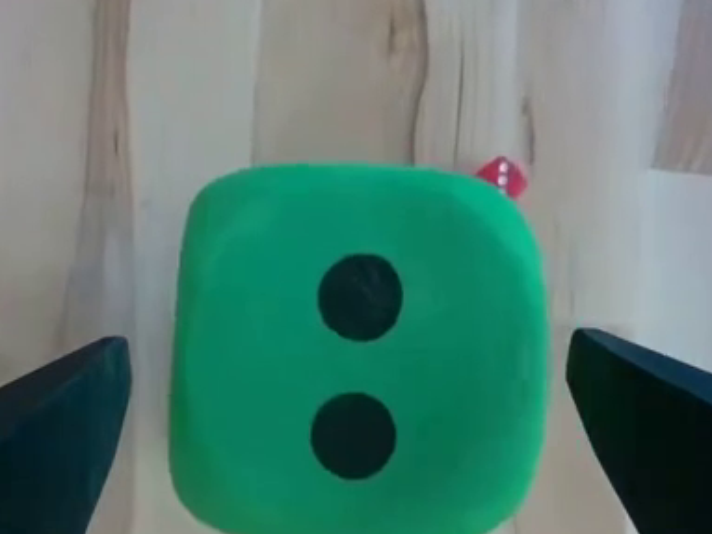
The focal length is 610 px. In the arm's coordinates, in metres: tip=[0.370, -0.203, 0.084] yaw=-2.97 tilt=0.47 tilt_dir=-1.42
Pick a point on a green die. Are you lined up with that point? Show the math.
Green die: pixel (359, 348)
Going straight down, the gripper lands at: (357, 364)
Error right in the image ≈ 0.001 m
Error up in the image ≈ 0.003 m
Image right, in the arm's axes = (cos(yaw), sin(yaw)) = (cos(-2.97), sin(-2.97)) = (-0.985, -0.171)
Image up, in the arm's axes = (-sin(yaw), cos(yaw)) = (0.171, -0.985)
Move = error right × image right + error up × image up = 0.001 × (-0.985, -0.171) + 0.003 × (0.171, -0.985) = (0.000, -0.003) m
Goal = tip + move = (0.370, -0.203) + (0.000, -0.003) = (0.370, -0.206) m
Length of the move = √(0.000² + (-0.003)²) = 0.003 m
Lined up (within 0.02 m)? 0.003 < 0.02, so yes
